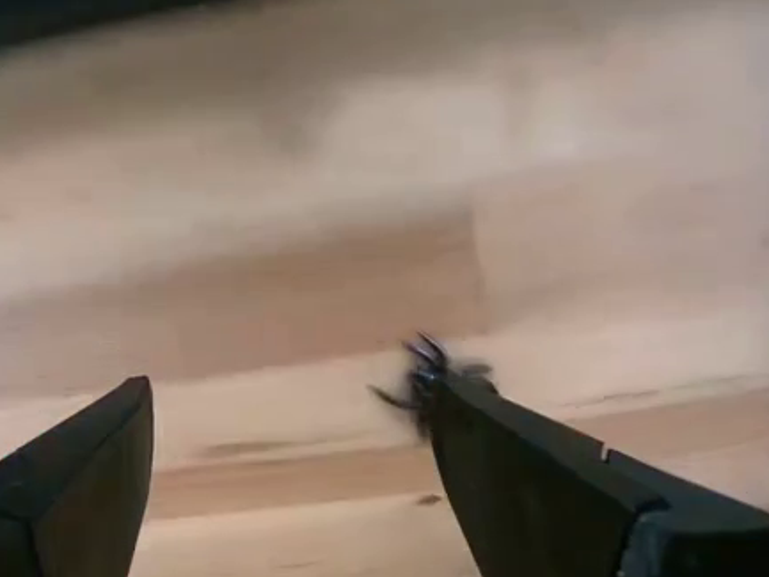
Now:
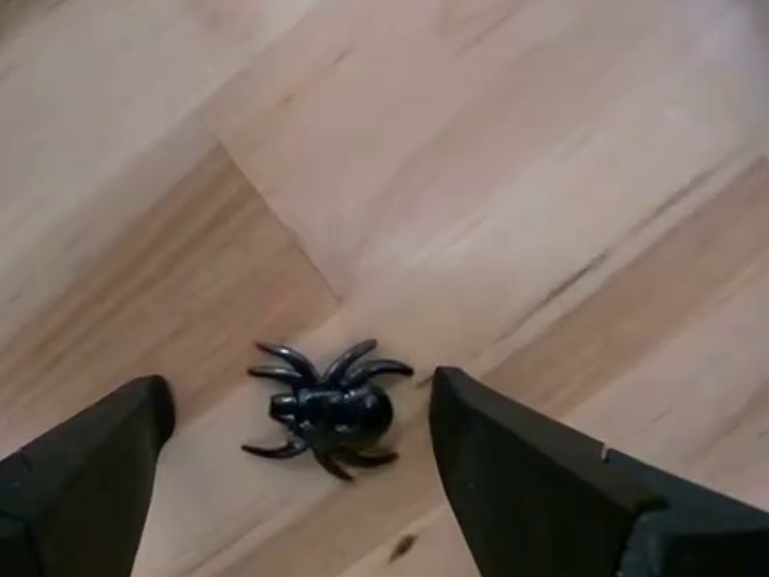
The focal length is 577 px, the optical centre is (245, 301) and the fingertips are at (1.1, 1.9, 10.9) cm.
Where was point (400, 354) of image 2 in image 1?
[499, 383]
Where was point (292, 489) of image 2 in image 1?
[383, 428]
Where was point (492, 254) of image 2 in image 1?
[595, 355]
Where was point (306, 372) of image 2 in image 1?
[442, 363]
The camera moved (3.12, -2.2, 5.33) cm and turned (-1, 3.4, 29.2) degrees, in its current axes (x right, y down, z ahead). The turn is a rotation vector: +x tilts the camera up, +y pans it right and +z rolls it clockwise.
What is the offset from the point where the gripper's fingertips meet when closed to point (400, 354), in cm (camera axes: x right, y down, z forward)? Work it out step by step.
Match in image 1: (499, 383)
Lens distortion: small
With the camera's turn undone = (499, 383) rotated by (1, -3.4, -29.2) degrees = (465, 249)
Parallax in y = 249 - 354 = -105 px
Pixels from centre = 249 - 301 = -52 px
Depth = (focal length × move down - pixels from centre × move ahead) / parallax = (577 × (-2.2) - (-52) × 5.33) / (-105) = (-1269.4 - (-277.16)) / (-105) = -992.24 / (-105) = 9.4 cm
Right of the camera = (x - centre x) × depth / focal length = (400 - 245) × 9.4 / 577 = 2.5 cm
Down from the camera = (y - centre y) × depth / focal length = (354 - 301) × 9.4 / 577 = 0.9 cm
Offset = (right, down, depth) - fingertips = (2.5, 0.9, 9.4) - (1.1, 1.9, 10.9) = (1.4, -1.0, -1.5) cm
Would closing now pinch that exact spot? maybe
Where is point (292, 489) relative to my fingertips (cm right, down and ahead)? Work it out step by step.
Match in image 1: (383, 428)
Lens distortion: small
With the camera's turn undone = (383, 428) rotated by (1, -3.4, -29.2) degrees = (389, 343)
Parallax in y = 343 - 489 = -146 px
Pixels from centre = 343 - 301 = 42 px
Depth = (focal length × move down - pixels from centre × move ahead) / parallax = (577 × (-2.2) - 42 × 5.33) / (-146) = (-1269.4 - 223.86) / (-146) = -1493.26 / (-146) = 10.2 cm
Right of the camera = (x - centre x) × depth / focal length = (292 - 245) × 10.2 / 577 = 0.8 cm
Down from the camera = (y - centre y) × depth / focal length = (489 - 301) × 10.2 / 577 = 3.3 cm
Offset = (right, down, depth) - fingertips = (0.8, 3.3, 10.2) - (1.1, 1.9, 10.9) = (-0.3, 1.4, -0.7) cm
Would closing now pinch that exact spot? maybe
